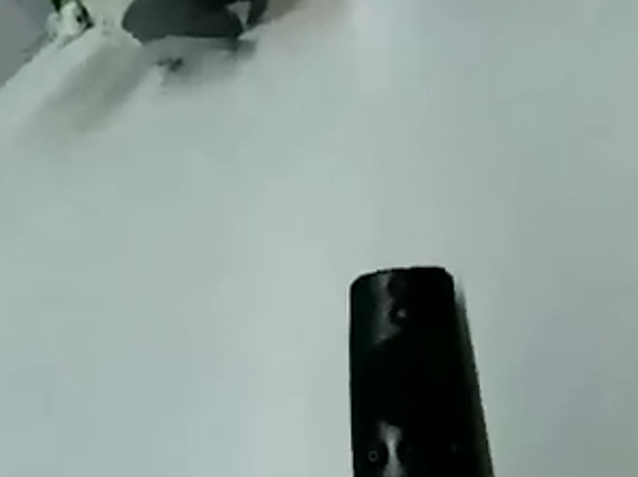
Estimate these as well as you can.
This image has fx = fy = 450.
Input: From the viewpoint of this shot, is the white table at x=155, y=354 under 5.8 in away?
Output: no
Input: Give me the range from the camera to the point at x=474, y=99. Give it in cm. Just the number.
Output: 25.1
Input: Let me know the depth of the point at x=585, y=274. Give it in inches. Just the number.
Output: 6.1
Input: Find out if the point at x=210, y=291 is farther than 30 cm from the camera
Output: no
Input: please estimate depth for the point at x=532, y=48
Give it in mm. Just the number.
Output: 286
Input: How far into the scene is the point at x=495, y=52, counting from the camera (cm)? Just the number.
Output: 29.0
